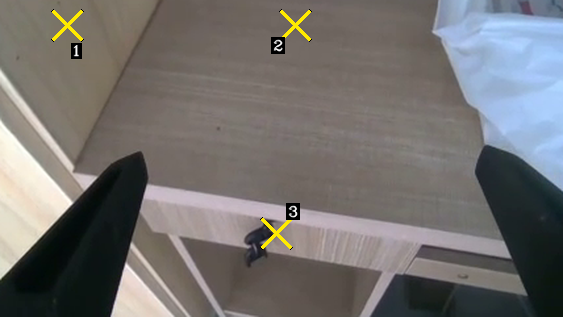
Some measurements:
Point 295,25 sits 18.1 in from the camera.
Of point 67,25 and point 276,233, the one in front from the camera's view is point 67,25.
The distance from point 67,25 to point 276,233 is 9.9 in.
